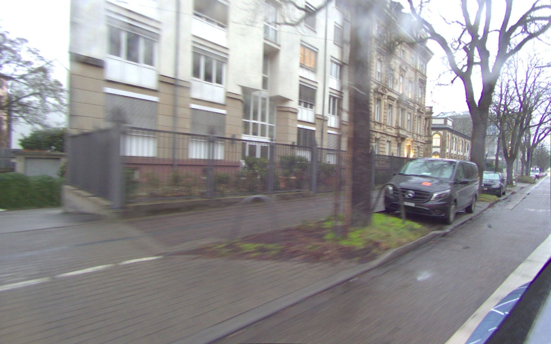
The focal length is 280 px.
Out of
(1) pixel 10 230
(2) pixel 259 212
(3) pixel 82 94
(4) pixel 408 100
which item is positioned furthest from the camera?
(4) pixel 408 100

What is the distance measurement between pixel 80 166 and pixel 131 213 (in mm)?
3919

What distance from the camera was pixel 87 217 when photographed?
21.2 ft

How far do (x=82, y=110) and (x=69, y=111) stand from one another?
1.37 feet

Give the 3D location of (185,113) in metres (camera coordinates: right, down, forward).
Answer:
(-4.18, -2.60, 13.83)

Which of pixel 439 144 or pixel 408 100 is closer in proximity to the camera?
pixel 408 100

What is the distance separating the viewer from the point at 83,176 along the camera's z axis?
8.78 m

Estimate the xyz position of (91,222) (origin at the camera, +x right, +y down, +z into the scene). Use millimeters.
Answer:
(-3761, 1078, 5955)

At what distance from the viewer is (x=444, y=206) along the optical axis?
7.67 meters

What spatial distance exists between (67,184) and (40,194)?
7.76 m

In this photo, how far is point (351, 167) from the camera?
5.20m

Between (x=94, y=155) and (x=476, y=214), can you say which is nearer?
(x=94, y=155)

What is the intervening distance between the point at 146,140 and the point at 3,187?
6.54 m

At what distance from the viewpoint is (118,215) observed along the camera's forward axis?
6345 mm

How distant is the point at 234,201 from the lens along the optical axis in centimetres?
865

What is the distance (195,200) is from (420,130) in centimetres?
3665

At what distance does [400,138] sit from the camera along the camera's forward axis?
32298 millimetres

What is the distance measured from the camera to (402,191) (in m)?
7.22

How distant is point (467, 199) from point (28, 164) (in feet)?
91.5

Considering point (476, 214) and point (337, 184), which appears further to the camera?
point (476, 214)

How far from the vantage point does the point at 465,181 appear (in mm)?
8454

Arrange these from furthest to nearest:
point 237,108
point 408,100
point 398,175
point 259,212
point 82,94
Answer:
point 408,100, point 237,108, point 82,94, point 398,175, point 259,212

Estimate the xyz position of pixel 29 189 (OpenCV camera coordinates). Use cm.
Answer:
(-1242, 103, 1463)
